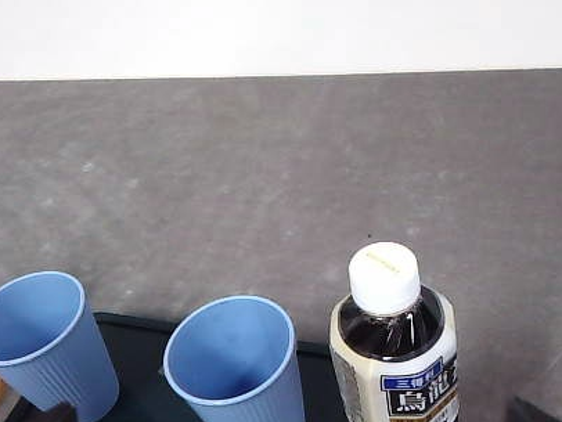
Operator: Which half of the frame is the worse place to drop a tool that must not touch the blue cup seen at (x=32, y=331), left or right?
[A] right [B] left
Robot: [B] left
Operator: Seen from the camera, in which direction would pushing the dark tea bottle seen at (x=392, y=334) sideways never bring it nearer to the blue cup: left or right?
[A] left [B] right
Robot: [B] right
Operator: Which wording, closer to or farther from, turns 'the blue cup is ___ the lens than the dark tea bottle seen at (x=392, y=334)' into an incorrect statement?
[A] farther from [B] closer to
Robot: [B] closer to
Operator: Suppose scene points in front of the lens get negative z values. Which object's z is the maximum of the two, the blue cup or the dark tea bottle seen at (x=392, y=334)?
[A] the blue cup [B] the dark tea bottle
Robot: [B] the dark tea bottle
